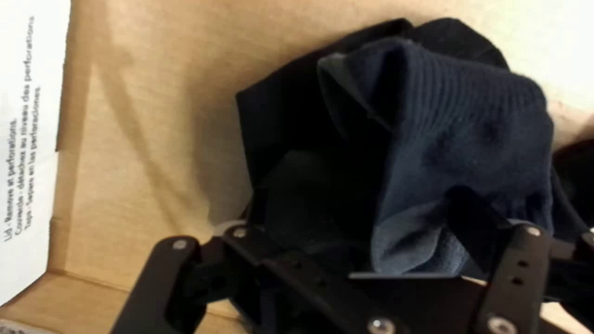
pixel <496, 100> camera depth (centimetres):
12.1
larger camera distance pixel <418, 28> or pixel <151, 105>:
pixel <151, 105>
pixel <31, 210> camera range (centimetres):
18.6
range pixel <129, 59> to pixel <496, 100> (centimetres):
16.7
depth reading for pixel <274, 75> (centimetres):
16.3
true distance pixel <31, 210> to pixel <418, 28> (centimetres):
22.0
pixel <104, 136> z distance from camera (centimetres):
18.5
